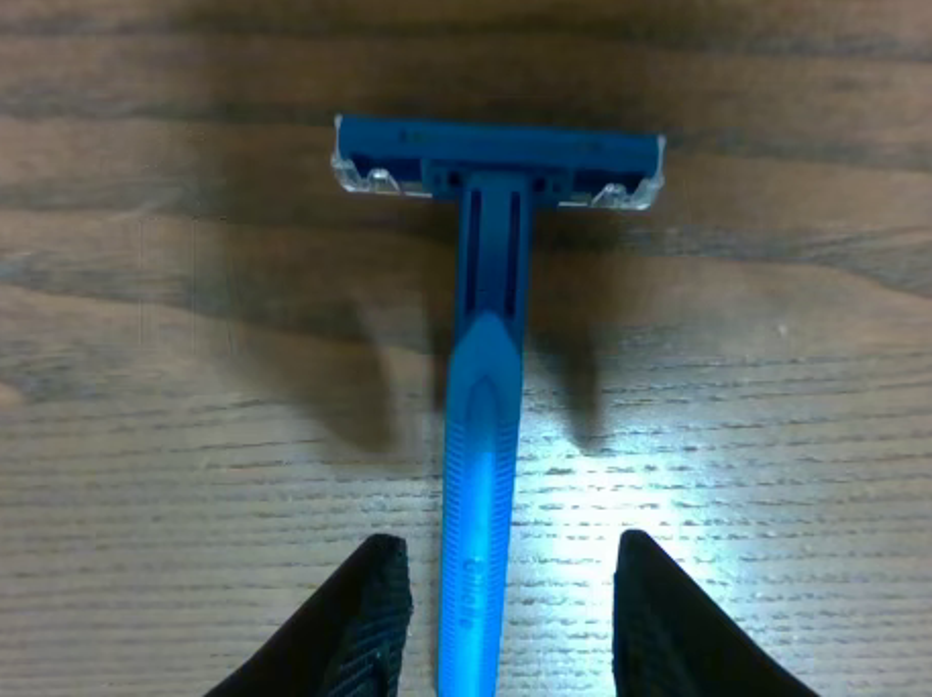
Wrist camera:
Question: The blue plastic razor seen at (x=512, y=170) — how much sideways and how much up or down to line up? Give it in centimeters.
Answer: Approximately 0.3 cm to the right and 5.4 cm up.

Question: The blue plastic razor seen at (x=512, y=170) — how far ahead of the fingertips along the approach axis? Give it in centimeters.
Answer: About 1.2 cm along the axis.

